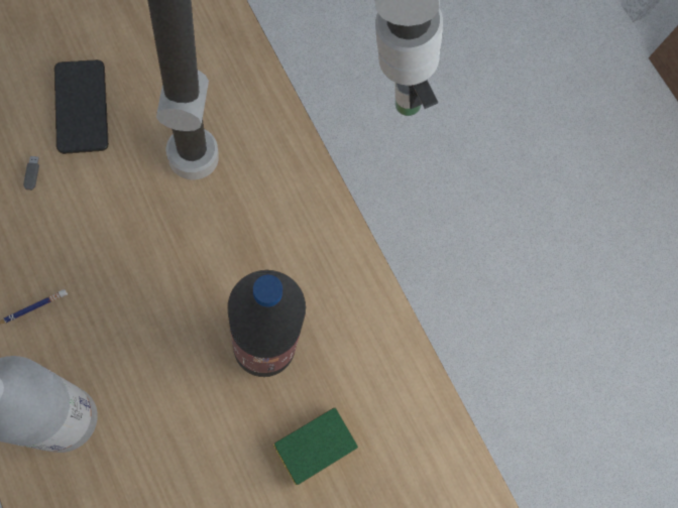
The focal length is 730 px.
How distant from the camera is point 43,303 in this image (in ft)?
3.332

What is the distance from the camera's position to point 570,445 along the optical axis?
176.8 centimetres

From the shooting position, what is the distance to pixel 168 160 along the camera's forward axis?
1080mm

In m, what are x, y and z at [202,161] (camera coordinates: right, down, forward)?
(-0.202, -0.136, 1.077)

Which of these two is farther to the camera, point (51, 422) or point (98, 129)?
point (98, 129)

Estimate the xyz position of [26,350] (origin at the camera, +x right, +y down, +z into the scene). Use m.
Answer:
(-0.429, 0.132, 1.000)

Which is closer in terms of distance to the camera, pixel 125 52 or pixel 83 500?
pixel 83 500

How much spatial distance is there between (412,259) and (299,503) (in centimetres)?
97.9

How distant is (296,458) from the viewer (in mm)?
968

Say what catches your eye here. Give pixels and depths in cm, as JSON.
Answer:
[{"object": "pencil", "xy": [33, 306], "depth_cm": 101.1}, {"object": "bottle", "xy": [265, 322], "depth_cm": 77.6}]

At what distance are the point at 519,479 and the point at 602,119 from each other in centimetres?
102.3

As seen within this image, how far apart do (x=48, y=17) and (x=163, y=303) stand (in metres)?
0.512

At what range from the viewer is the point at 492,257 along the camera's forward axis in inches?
74.67

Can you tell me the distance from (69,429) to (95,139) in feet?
1.478

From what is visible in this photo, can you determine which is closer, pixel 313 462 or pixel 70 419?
pixel 70 419

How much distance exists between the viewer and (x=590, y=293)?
1895 millimetres

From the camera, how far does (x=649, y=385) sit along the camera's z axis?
6.022 feet

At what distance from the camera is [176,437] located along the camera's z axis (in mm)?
986
